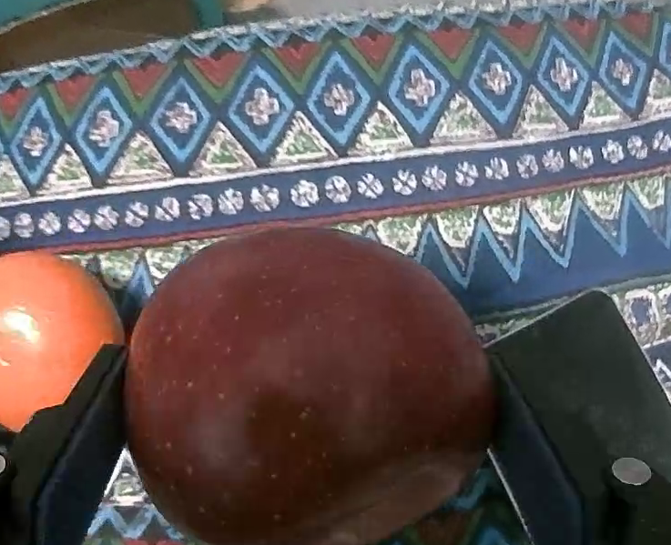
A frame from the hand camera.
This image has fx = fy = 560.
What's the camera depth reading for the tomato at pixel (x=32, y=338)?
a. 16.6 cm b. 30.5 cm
a.
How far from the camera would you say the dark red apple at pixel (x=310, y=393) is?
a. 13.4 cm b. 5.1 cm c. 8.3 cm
c.
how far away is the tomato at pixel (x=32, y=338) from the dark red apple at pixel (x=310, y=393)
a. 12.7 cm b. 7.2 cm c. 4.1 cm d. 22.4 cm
a.
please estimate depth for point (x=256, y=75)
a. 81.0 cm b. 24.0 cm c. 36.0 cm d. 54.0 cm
b.
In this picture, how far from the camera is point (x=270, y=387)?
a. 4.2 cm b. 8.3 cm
b.
